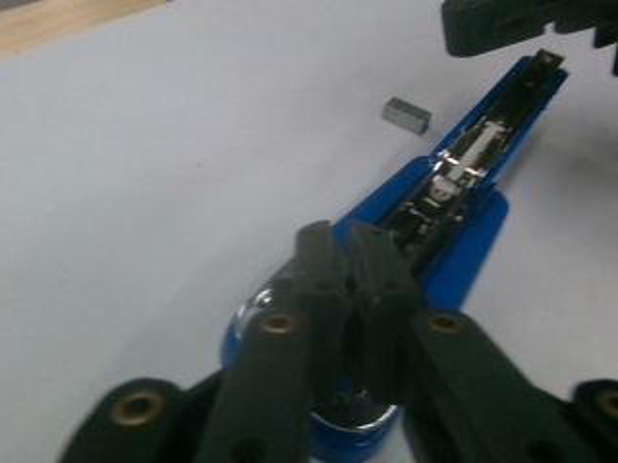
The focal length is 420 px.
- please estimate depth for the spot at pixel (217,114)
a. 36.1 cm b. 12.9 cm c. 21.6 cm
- c
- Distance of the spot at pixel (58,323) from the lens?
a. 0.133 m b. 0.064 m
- a
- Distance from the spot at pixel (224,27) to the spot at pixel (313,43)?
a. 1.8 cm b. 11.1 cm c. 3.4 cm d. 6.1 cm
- d
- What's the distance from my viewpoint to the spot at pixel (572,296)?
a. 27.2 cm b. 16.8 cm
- b
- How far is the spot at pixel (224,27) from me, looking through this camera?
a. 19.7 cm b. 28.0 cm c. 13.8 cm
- b
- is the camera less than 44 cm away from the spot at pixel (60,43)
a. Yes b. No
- a
